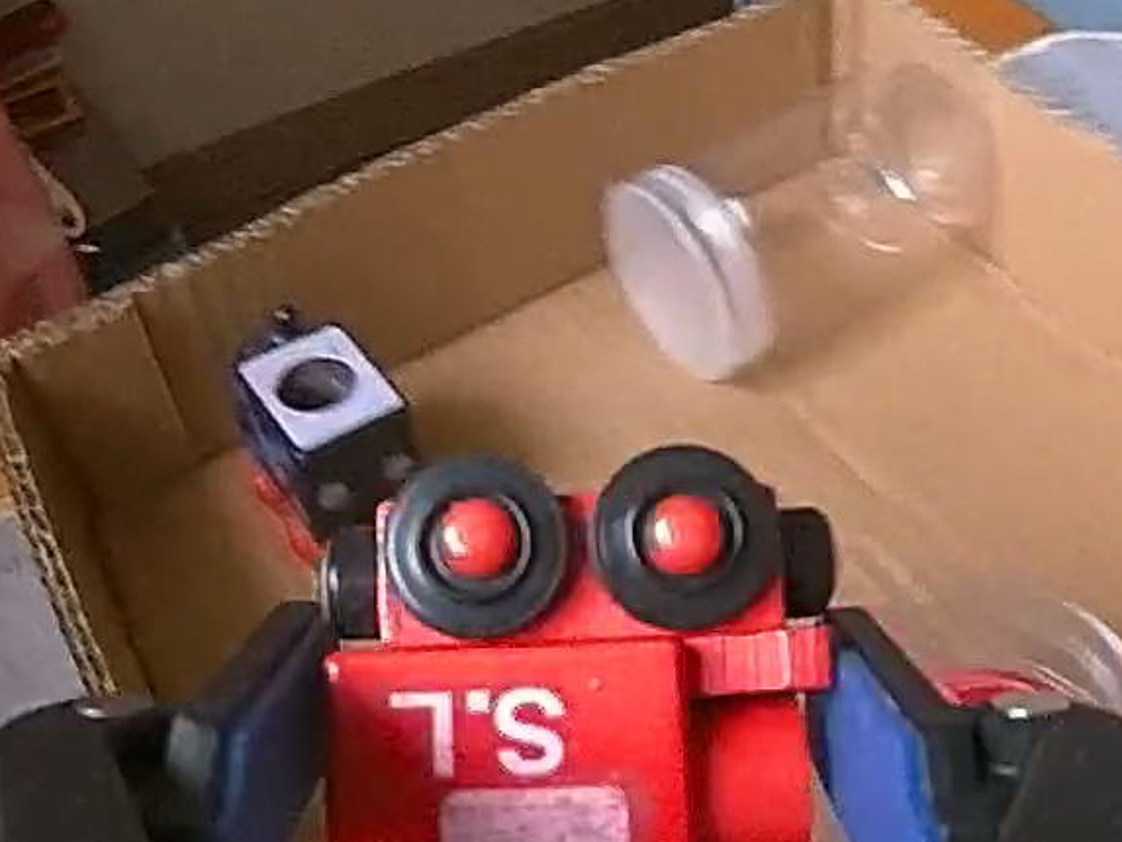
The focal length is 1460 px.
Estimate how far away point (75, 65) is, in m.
1.16
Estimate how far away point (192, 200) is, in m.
1.24
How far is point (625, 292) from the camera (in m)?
0.40
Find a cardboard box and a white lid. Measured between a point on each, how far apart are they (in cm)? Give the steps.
Cardboard box: at (1109, 412), depth ≈ 34.4 cm
White lid: at (674, 235), depth ≈ 34.6 cm
Offset in the image plane ≈ 11.7 cm
Depth offset = 34.6 - 34.4 = 0.2 cm
Total distance = √(offset in the image plane² + depth offset²) = √(11.7² + 0.2²) = 11.7 cm
